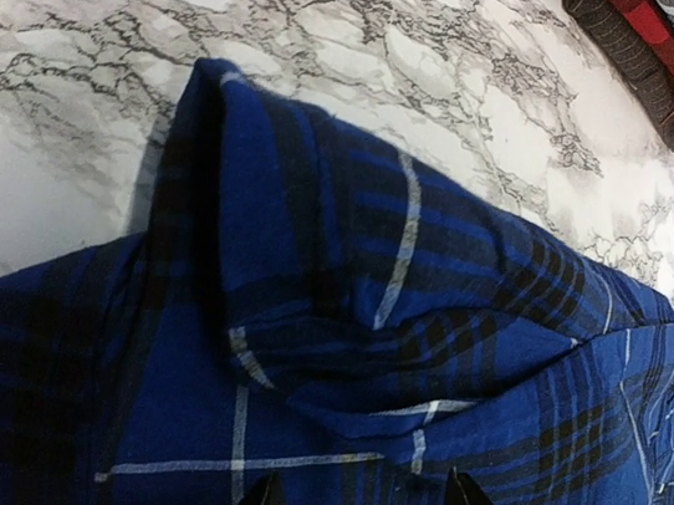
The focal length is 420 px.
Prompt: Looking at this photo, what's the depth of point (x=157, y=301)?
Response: 8.3cm

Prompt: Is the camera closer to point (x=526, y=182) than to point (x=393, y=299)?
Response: no

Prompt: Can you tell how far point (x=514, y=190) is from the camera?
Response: 18.7cm

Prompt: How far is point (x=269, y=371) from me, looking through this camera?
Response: 10.0cm

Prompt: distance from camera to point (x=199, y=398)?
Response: 10.0cm

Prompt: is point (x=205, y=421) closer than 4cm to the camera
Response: no

